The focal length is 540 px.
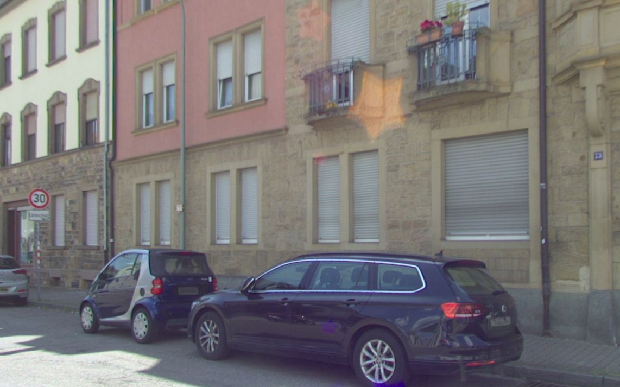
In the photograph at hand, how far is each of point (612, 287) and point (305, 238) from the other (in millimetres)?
6117

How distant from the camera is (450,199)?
9932 millimetres

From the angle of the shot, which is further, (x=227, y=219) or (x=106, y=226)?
(x=106, y=226)

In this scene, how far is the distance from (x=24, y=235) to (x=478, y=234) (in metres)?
19.1

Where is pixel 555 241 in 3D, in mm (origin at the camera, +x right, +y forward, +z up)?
(3896, 8489, -735)

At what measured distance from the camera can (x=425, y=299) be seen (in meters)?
5.24

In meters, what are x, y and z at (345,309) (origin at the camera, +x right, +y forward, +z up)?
(0.40, 5.92, -1.25)

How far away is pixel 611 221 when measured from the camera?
26.2 ft

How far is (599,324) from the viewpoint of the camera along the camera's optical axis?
25.8ft

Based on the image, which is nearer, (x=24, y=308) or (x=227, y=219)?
(x=227, y=219)

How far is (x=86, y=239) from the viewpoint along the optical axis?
728 inches

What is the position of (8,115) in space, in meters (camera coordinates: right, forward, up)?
(-12.42, 22.85, 3.11)

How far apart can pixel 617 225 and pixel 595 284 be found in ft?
2.99

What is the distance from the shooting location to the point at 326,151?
11.7 m

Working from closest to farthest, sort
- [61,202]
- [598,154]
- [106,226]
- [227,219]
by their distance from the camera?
1. [598,154]
2. [227,219]
3. [106,226]
4. [61,202]

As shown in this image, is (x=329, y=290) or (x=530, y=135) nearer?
(x=329, y=290)

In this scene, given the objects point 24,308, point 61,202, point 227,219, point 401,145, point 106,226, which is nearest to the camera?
point 401,145

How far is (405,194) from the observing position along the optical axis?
1034 cm

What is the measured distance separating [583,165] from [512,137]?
4.47 feet

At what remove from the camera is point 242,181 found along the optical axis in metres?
13.7

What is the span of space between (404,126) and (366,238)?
231cm

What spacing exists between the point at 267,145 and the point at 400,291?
26.0 ft

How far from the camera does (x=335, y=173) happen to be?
11689 millimetres
